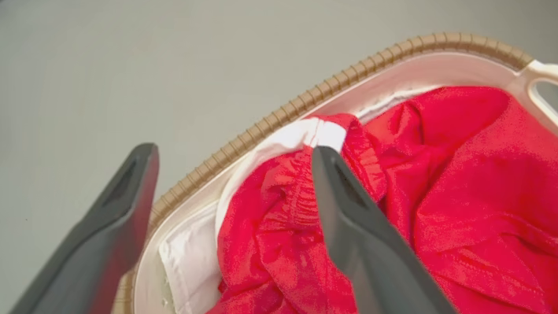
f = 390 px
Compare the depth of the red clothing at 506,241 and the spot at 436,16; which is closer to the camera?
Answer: The red clothing at 506,241
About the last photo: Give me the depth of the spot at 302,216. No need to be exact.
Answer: About 0.22 metres
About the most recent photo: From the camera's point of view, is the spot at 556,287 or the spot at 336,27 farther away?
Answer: The spot at 336,27
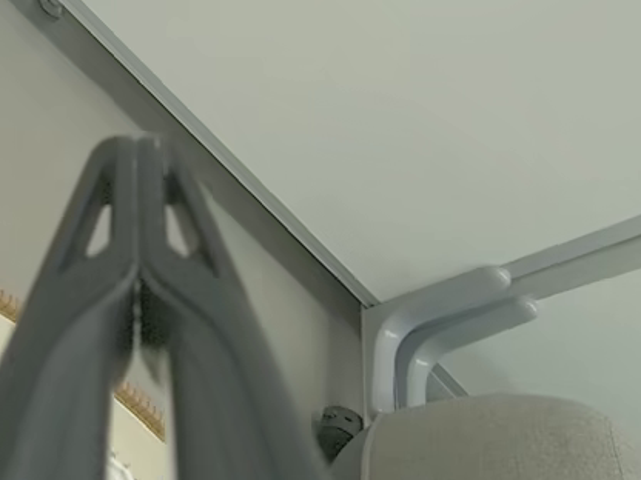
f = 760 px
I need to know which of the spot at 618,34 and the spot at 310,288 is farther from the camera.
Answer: The spot at 310,288
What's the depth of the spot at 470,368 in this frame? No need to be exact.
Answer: About 1.14 metres
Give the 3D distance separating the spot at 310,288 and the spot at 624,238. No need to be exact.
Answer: About 0.37 metres
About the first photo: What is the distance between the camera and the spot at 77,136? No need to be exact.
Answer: About 0.40 metres
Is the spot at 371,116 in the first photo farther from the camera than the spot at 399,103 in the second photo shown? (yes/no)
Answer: No
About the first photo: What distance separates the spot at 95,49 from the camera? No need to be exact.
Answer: About 0.44 metres
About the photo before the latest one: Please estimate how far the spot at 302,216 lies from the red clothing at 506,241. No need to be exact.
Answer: About 0.14 metres
